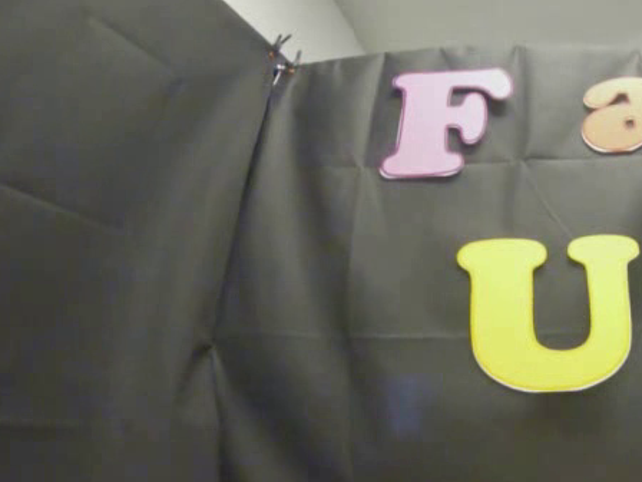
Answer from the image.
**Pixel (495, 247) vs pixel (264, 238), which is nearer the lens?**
Pixel (495, 247)

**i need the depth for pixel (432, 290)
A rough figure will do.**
Approximately 871mm

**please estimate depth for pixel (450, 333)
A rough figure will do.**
Approximately 818mm

